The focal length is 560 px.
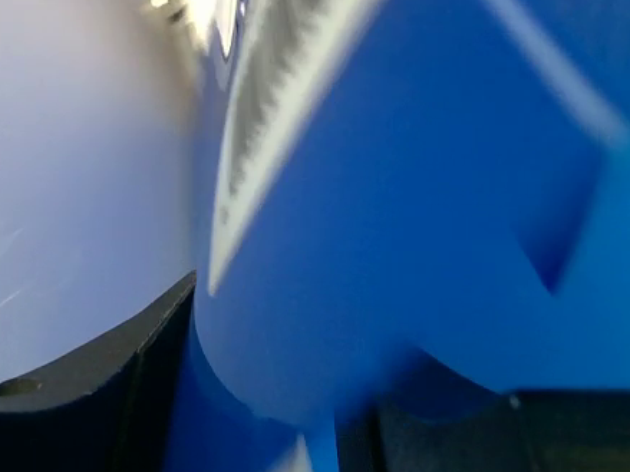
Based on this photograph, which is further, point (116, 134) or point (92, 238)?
point (116, 134)

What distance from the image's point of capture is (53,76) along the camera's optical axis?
31.3 centimetres

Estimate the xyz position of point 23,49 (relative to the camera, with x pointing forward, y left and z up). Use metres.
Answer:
(0.306, 0.165, 0.106)

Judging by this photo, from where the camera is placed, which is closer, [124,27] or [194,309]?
[194,309]

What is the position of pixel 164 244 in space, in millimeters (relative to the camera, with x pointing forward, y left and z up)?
(320, 87, -5)

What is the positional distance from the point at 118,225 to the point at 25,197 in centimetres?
5.1

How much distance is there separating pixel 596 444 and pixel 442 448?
1.4cm

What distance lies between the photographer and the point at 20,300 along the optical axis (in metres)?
0.241

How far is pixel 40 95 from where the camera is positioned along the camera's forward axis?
11.82 inches

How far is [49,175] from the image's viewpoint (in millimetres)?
281

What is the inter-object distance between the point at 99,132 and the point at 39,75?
0.045m

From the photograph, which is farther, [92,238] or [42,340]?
[92,238]

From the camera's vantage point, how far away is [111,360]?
88 mm

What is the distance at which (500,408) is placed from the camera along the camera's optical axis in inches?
1.37

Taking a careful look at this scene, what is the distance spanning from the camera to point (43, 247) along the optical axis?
26.1 centimetres

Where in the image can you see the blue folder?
(432, 159)

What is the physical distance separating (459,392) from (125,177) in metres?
0.281

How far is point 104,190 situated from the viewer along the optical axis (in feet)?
0.999
